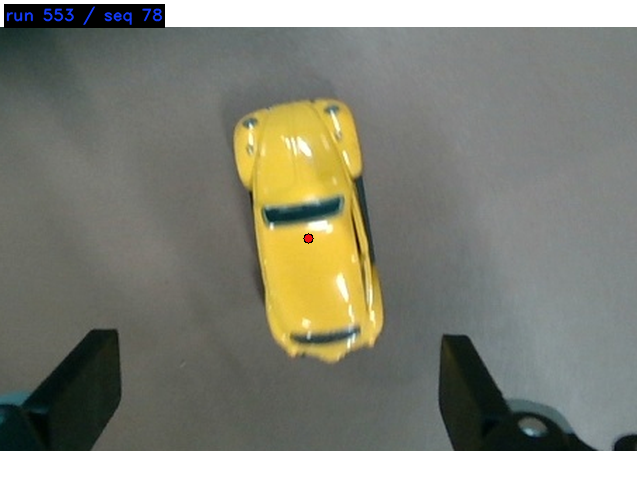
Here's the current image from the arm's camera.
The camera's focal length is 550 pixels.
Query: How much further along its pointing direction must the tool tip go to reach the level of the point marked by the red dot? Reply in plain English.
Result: Depth-wise, along the approach, the point marked by the red dot lies in front of the fingers by 3.7 centimetres.
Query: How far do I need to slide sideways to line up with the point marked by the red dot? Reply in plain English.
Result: In the left-right direction, the point marked by the red dot is displaced from the claw by 0.8 centimetres to the right.
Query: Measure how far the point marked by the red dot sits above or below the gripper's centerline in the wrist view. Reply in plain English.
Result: In gripper coordinates, the vertical delta from the gripper's pointing axis to the point marked by the red dot is 3.1 centimetres up.
